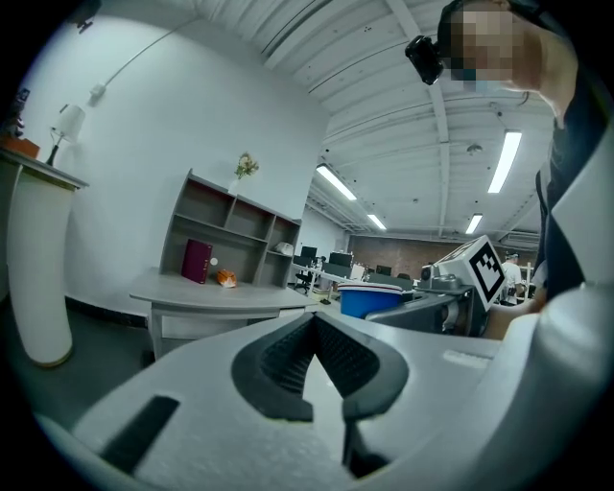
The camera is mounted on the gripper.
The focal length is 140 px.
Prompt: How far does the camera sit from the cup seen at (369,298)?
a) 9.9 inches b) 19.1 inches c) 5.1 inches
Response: c) 5.1 inches

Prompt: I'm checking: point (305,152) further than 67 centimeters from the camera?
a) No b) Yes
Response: b) Yes

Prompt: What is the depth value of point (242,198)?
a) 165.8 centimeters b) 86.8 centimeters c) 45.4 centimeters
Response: b) 86.8 centimeters

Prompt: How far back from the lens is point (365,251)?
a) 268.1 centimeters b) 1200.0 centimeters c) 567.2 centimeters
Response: c) 567.2 centimeters

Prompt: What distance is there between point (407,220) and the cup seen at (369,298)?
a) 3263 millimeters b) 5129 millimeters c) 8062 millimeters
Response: b) 5129 millimeters

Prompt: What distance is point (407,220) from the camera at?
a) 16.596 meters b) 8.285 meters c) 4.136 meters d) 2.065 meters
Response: c) 4.136 meters

